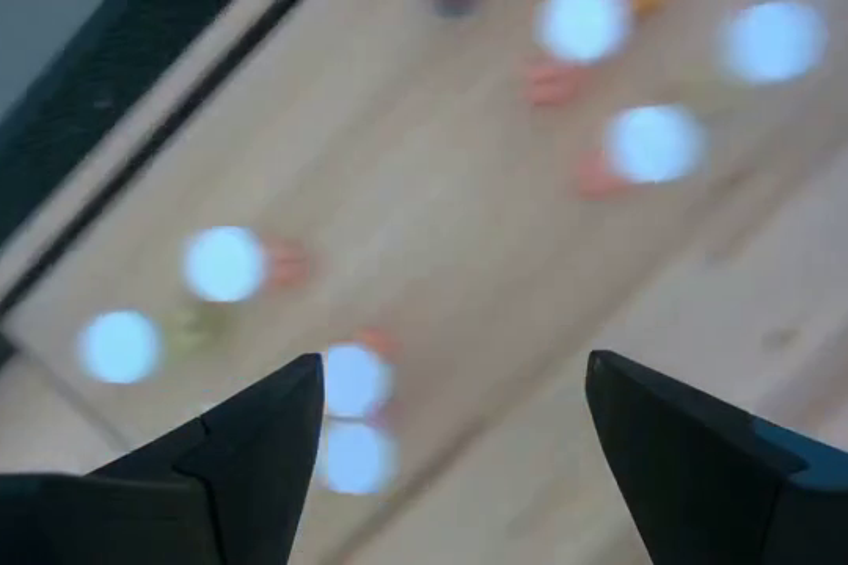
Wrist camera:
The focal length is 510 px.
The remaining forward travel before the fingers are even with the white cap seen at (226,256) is 0.073 m.
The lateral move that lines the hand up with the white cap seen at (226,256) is 0.074 m left.
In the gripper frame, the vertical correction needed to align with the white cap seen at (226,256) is 0.005 m up.
